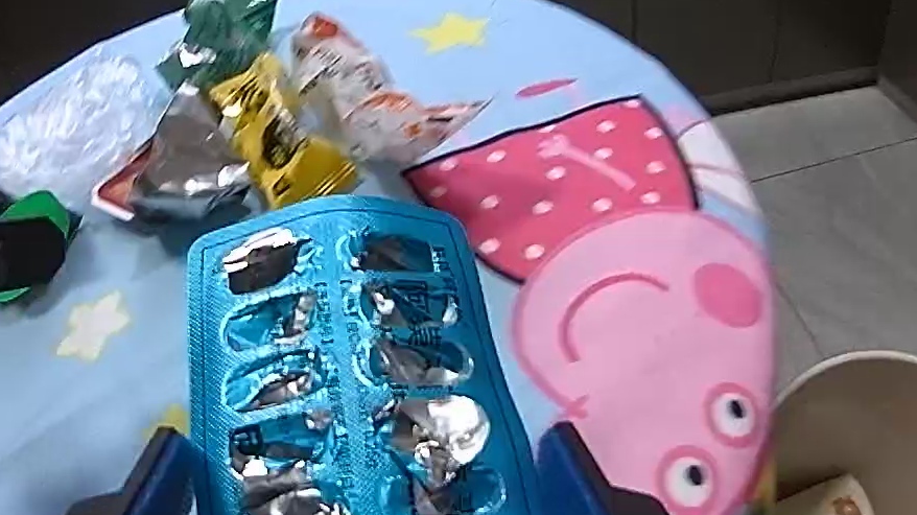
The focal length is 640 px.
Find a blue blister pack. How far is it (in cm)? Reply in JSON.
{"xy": [369, 507], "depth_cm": 10.6}
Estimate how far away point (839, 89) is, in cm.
111.3
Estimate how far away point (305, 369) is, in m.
0.123
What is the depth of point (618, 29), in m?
0.977
